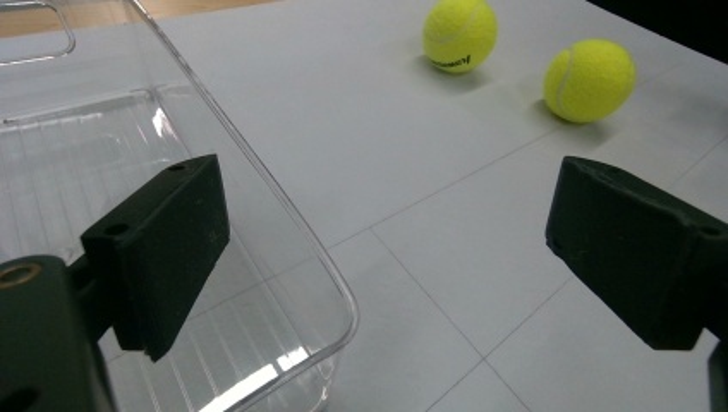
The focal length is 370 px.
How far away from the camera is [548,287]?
21.1 centimetres

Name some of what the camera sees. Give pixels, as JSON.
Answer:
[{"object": "clear plastic tray", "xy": [258, 172]}]

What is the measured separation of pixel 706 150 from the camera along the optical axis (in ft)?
1.107

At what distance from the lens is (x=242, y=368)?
0.520 feet

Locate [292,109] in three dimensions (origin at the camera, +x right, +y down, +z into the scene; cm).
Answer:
(-5.4, -7.4, 28.3)

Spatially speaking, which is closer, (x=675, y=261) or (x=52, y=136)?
(x=675, y=261)

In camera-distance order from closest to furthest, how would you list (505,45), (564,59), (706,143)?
(564,59) → (706,143) → (505,45)

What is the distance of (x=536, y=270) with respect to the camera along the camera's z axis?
0.715 ft

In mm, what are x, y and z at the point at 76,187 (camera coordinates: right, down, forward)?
(-160, -10, 205)

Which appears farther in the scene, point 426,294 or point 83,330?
point 426,294

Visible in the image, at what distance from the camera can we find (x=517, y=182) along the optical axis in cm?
26.7

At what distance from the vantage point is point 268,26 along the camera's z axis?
1.205 feet

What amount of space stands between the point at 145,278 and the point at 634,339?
23.4 centimetres

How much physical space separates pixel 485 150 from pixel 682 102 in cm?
27.7

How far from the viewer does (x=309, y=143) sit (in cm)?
26.0

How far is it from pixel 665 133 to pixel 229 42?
41.3 centimetres

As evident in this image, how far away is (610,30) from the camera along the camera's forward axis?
50.8 cm

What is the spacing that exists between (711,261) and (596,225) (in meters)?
0.021
